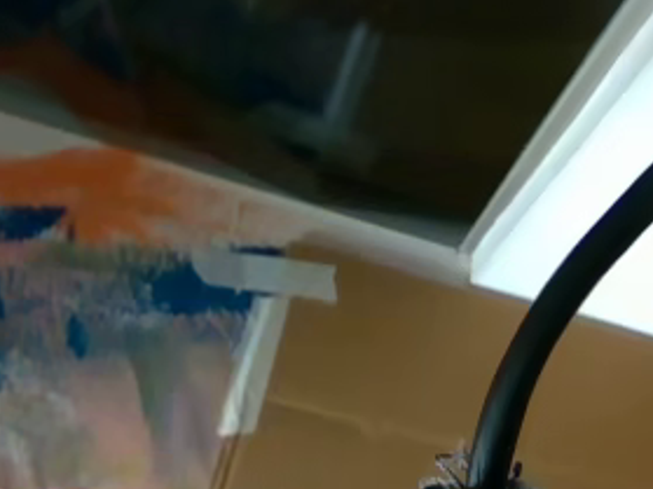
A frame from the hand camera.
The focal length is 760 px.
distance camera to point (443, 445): 98.1 cm
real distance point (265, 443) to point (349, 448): 10.5 cm
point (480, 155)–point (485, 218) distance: 21.2 cm
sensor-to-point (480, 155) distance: 112.5 cm
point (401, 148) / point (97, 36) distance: 45.4 cm
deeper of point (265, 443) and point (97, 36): point (97, 36)
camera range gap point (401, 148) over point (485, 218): 18.1 cm
